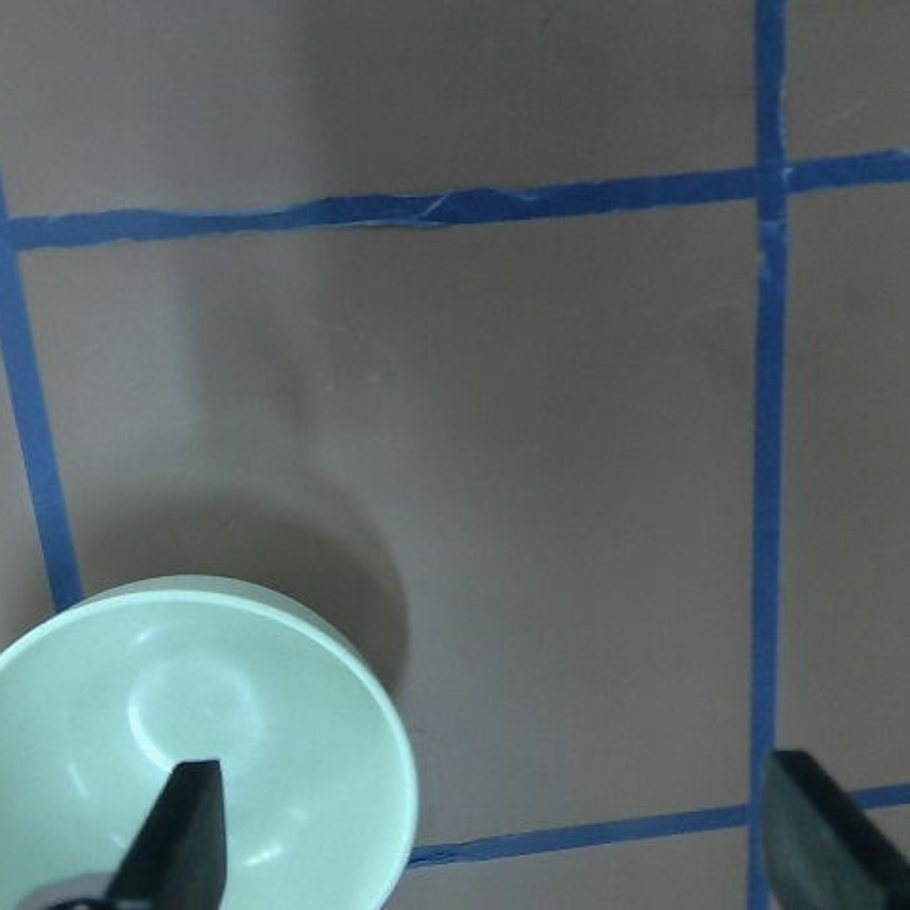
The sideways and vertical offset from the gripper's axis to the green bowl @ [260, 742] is 6.8 cm left and 5.7 cm down.
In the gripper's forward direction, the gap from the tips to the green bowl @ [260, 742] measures 13.8 cm.
